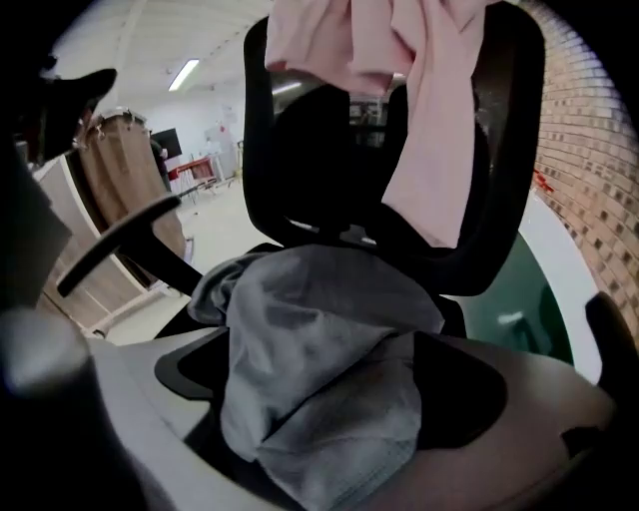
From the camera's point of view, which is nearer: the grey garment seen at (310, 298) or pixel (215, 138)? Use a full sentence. Of the grey garment seen at (310, 298) and pixel (215, 138), the one in front from the camera's view is the grey garment seen at (310, 298).
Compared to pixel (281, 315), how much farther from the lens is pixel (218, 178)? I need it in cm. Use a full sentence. The depth of pixel (218, 178) minus the depth of pixel (281, 315) comes out to 318.7 centimeters.
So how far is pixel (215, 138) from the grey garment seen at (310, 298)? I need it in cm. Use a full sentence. The direct distance between pixel (215, 138) and the grey garment seen at (310, 298) works out to 501.8 centimeters.
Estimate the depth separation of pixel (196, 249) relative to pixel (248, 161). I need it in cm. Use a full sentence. In this image, pixel (196, 249) is behind pixel (248, 161) by roughly 148.4 centimeters.
